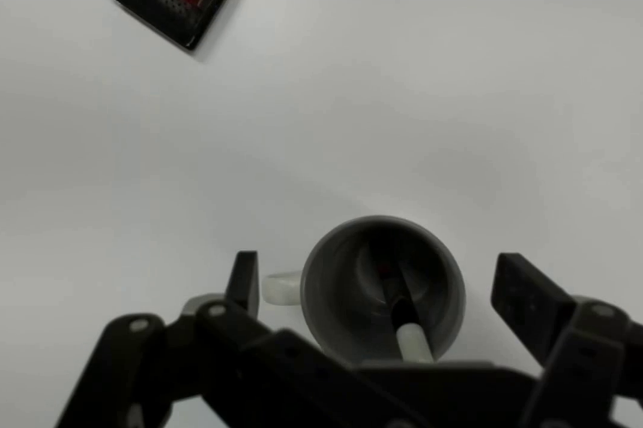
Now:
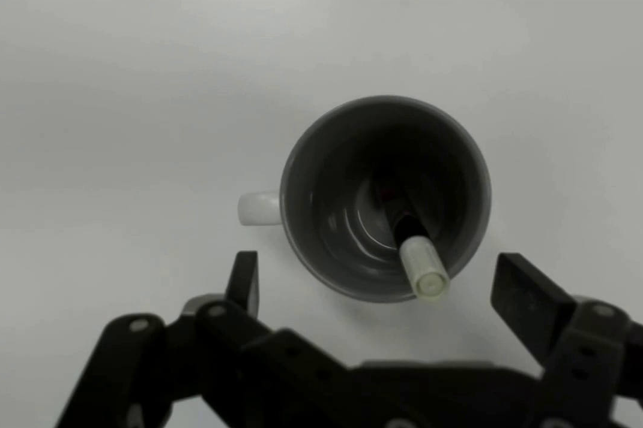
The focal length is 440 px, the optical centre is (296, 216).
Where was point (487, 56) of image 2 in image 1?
[464, 139]
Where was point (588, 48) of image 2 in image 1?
[547, 135]
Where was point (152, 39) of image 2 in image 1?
[169, 115]
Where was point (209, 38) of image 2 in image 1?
[222, 115]
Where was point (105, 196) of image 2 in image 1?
[131, 254]
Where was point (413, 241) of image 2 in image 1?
[406, 329]
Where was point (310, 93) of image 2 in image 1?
[312, 166]
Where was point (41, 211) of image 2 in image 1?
[71, 266]
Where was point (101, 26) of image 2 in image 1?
[122, 101]
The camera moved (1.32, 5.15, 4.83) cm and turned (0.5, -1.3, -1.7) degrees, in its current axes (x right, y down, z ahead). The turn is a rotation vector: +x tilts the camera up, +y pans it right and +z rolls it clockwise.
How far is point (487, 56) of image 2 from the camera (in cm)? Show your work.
Match in image 1: (464, 139)
Lens distortion: small
Without the rotation = (464, 139) rotated by (-0.5, 1.3, 1.7) degrees = (477, 147)
Disparity in y = 147 - 56 = 91 px
Pixels from centre = 147 - 216 = -69 px
Depth = (focal length * move down - pixels from centre * move ahead) / disparity = (440 * 5.15 - (-69) * 4.83) / 91 = (2266 - (-333.27)) / 91 = 2599.27 / 91 = 28.6 cm
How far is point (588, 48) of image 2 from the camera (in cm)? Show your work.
Match in image 1: (547, 135)
Lens distortion: small
Without the rotation = (547, 135) rotated by (-0.5, 1.3, 1.7) degrees = (562, 146)
Disparity in y = 146 - 48 = 98 px
Pixels from centre = 146 - 216 = -70 px
Depth = (focal length * move down - pixels from centre * move ahead) / disparity = (440 * 5.15 - (-70) * 4.83) / 98 = (2266 - (-338.1)) / 98 = 2604.1 / 98 = 26.6 cm
